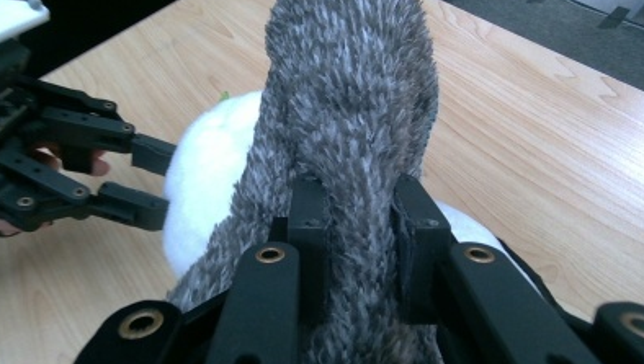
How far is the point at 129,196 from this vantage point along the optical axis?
0.204 m

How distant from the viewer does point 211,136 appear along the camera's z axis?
0.194 m

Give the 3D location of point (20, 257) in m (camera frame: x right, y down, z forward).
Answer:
(-0.250, 0.062, 0.294)

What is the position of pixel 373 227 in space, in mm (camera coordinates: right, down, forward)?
(12, 11, 85)

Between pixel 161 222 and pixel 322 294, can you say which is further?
pixel 161 222

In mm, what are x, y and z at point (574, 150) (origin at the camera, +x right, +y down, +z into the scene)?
(196, -24, 272)

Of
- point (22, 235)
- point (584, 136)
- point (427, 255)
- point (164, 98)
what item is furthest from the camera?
point (164, 98)

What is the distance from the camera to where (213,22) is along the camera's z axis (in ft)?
1.385

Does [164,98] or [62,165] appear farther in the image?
[164,98]

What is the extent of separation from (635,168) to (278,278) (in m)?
0.309

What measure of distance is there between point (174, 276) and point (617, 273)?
11.91 inches

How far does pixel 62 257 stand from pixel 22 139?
136mm

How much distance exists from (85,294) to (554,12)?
1599 millimetres

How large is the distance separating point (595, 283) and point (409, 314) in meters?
0.213

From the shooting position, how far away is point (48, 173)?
18.5 cm

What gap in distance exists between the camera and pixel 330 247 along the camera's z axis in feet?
0.284

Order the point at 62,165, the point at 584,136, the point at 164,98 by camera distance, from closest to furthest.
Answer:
1. the point at 62,165
2. the point at 584,136
3. the point at 164,98

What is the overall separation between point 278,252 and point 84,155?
0.223 m

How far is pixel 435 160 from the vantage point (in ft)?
0.934

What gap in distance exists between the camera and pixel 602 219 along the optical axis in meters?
0.243

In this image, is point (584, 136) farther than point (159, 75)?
No

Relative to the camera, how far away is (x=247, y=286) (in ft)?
0.205

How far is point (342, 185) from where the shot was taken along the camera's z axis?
0.293 feet
